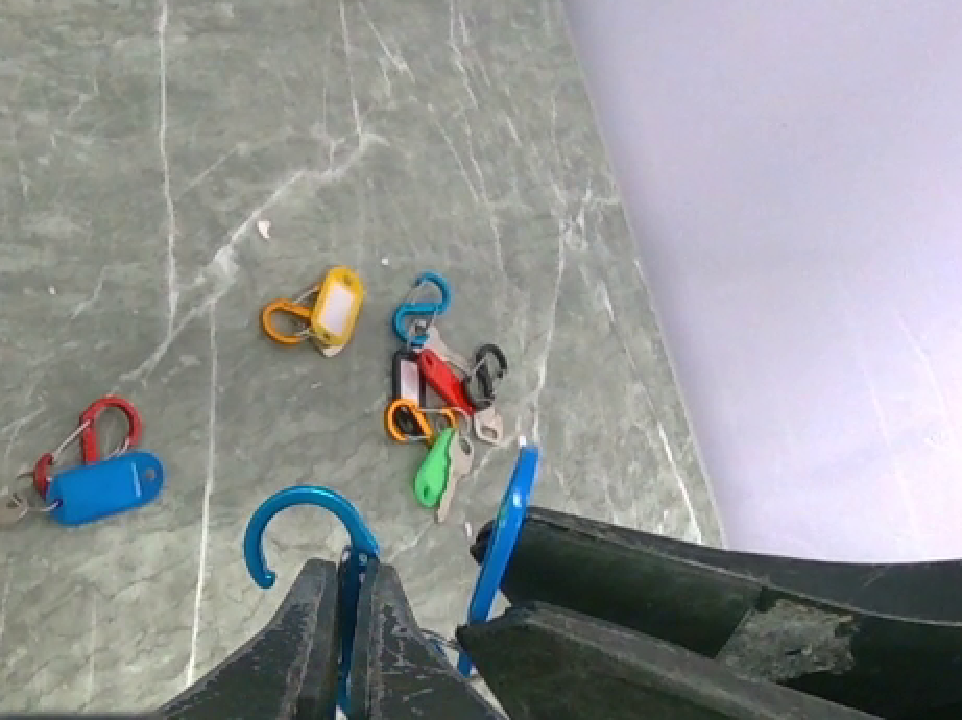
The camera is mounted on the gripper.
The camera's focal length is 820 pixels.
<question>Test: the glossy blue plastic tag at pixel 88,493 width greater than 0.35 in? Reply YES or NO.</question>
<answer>YES.</answer>
